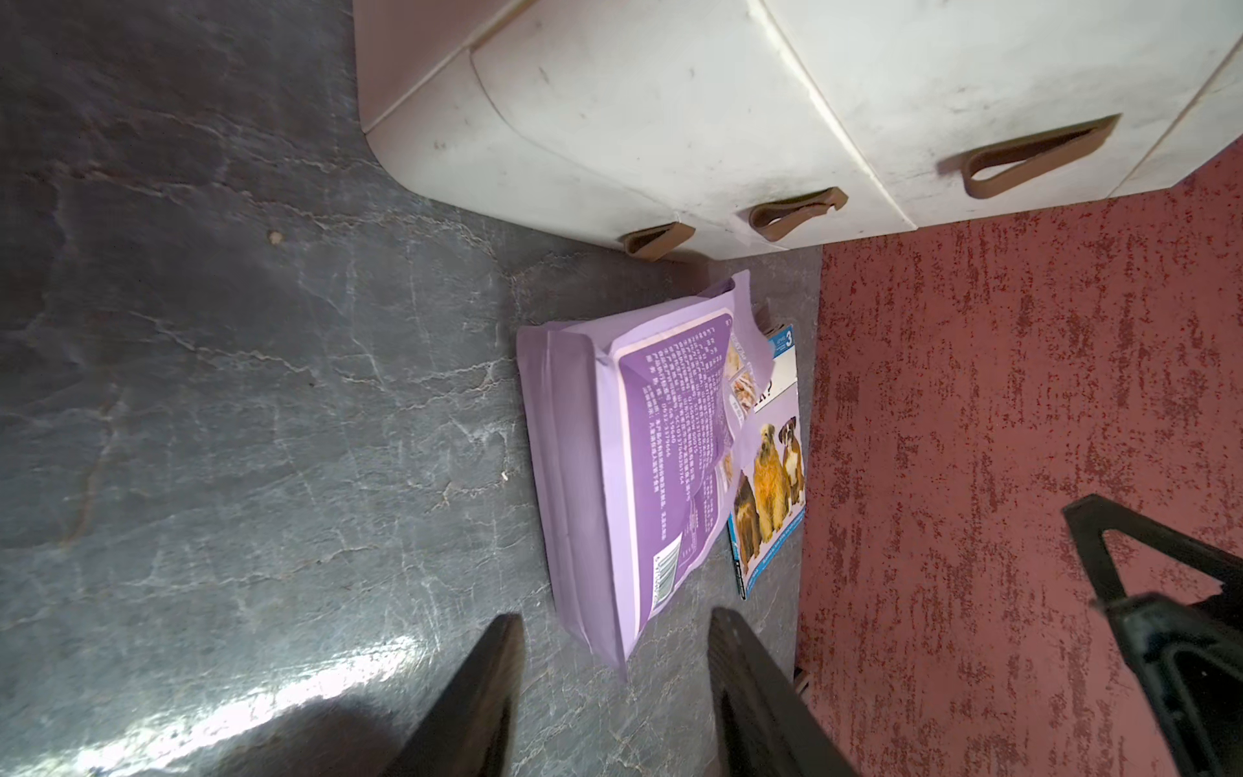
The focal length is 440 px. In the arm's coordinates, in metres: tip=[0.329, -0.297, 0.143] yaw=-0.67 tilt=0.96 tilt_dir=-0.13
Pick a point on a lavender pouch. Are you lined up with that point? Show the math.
Lavender pouch: pixel (645, 384)
Where the gripper would land if lowered straight down: (369, 511)
Gap right in the image ≈ 0.084 m
Gap up in the image ≈ 0.047 m
Image right, in the arm's axes = (cos(yaw), sin(yaw)) = (cos(-0.67), sin(-0.67)) = (0.784, -0.621)
Image up, in the arm's axes = (-sin(yaw), cos(yaw)) = (0.621, 0.784)
Move = gap right · image right + gap up · image up = 0.084 · (0.784, -0.621) + 0.047 · (0.621, 0.784) = (0.095, -0.015) m
Target = tip + move = (0.329, -0.297) + (0.095, -0.015) = (0.424, -0.312) m
Length of the move = √(0.095² + (-0.015)²) = 0.096 m
Lined up (within 0.02 m)? 0.096 ≥ 0.02, so no
